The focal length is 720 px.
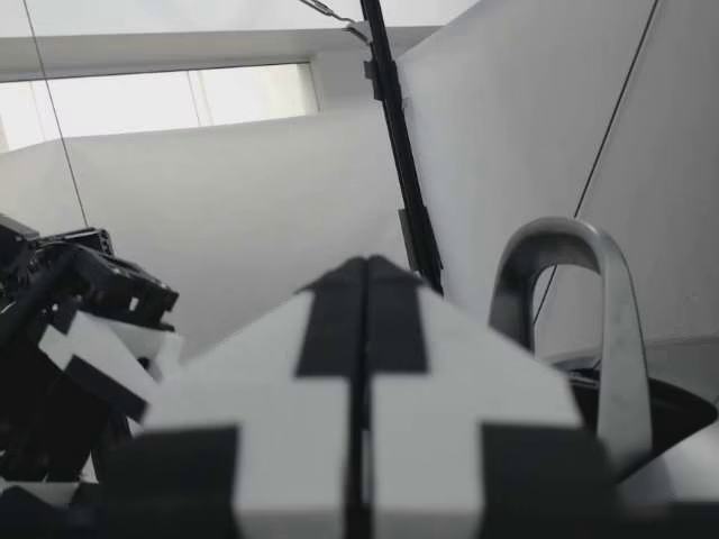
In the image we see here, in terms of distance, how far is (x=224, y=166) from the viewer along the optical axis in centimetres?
105.3

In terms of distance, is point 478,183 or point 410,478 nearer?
point 410,478

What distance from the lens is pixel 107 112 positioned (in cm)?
253.1

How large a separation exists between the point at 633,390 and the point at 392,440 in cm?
22.9

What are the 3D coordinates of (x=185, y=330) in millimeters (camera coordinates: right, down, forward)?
(-245, 73, 1028)

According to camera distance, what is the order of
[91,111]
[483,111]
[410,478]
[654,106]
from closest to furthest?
[410,478]
[654,106]
[483,111]
[91,111]

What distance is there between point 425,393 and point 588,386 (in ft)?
0.953

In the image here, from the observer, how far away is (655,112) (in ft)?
1.722

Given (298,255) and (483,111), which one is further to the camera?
(298,255)

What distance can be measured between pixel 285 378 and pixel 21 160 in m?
0.997

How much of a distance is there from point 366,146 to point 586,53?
56.0cm

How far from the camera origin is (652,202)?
1.781 ft

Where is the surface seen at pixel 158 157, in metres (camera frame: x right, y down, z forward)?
(-0.282, -0.175, 1.024)

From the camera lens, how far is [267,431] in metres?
0.067

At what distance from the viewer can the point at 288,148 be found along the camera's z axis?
108.1cm

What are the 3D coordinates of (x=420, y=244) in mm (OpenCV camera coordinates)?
(79, -44, 884)

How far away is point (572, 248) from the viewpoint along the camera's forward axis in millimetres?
307

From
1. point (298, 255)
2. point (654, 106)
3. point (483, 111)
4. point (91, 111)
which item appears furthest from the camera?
point (91, 111)

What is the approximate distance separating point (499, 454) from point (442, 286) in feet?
2.728

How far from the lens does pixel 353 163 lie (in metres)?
1.103

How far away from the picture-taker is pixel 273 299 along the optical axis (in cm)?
105.6

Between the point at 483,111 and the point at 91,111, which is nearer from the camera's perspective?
the point at 483,111

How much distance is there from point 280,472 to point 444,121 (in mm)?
778
